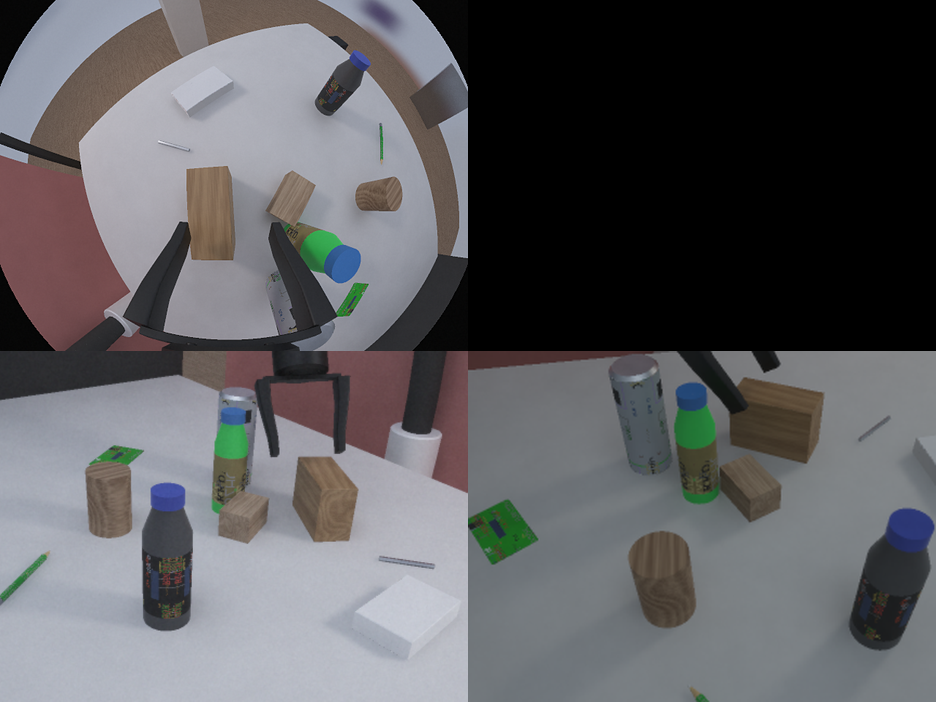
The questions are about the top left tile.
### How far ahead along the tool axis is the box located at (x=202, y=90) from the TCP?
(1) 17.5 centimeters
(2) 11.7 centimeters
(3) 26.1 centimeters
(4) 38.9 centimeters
(1) 17.5 centimeters

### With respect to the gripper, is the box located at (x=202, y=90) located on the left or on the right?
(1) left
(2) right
(1) left

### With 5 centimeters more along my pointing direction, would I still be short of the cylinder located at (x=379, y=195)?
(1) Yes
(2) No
(2) No

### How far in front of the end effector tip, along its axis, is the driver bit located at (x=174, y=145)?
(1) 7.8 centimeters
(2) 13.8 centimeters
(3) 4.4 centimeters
(2) 13.8 centimeters

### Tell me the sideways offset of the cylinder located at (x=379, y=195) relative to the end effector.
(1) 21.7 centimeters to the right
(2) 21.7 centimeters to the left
(1) 21.7 centimeters to the right

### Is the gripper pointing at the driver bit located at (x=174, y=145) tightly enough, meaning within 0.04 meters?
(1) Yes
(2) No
(2) No

